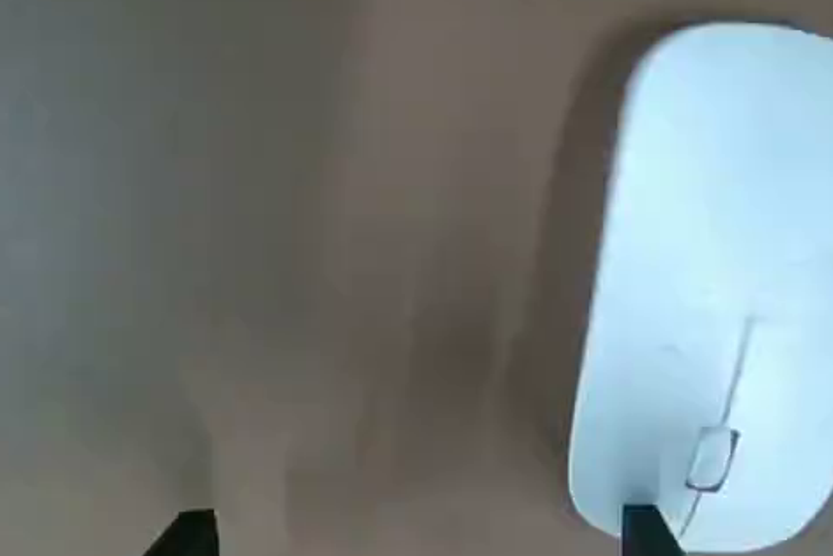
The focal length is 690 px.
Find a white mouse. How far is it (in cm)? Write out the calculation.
Position in the image: (763, 192)
Edges: (707, 550), (788, 29)
Apparent size = √((788 - 707)² + (550 - 29)²) = 527 px
Real size ≈ 11.1 cm
Depth = focal length × real size / apparent size = 690 × 11.1 / 527 = 14.5 cm
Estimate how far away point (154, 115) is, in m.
0.149
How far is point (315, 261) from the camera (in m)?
0.153
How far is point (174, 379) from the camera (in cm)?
15.7
